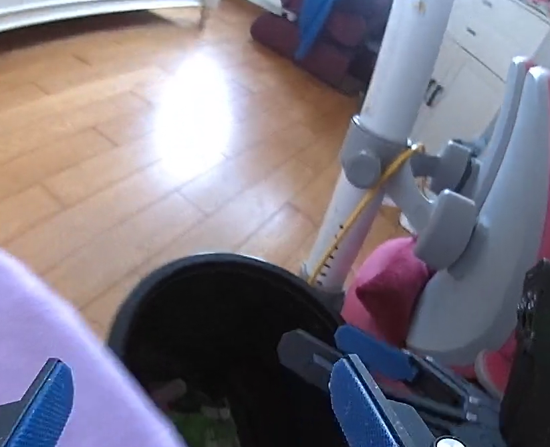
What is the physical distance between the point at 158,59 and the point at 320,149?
2.805ft

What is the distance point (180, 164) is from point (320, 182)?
0.563m

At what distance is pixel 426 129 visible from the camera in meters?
2.113

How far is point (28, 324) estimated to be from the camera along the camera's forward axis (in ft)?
0.616

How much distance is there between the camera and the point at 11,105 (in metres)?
1.140

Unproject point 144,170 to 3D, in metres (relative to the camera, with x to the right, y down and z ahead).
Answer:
(-0.384, -0.161, 1.183)

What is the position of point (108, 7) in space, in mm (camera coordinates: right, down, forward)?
(-741, -1063, 1684)

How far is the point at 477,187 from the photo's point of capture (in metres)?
0.582

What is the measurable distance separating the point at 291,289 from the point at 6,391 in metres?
0.345

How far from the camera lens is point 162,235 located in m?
1.033

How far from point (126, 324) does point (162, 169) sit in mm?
952

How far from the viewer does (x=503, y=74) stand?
170.7 cm

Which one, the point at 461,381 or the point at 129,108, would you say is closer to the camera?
the point at 461,381

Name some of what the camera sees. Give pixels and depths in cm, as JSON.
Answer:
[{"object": "green wrapper", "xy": [218, 432], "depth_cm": 53.9}]

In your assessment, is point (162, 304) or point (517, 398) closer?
point (517, 398)

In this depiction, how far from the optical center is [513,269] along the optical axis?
387mm

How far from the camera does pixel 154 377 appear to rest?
0.556 m

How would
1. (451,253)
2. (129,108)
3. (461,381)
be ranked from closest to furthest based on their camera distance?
(461,381), (451,253), (129,108)
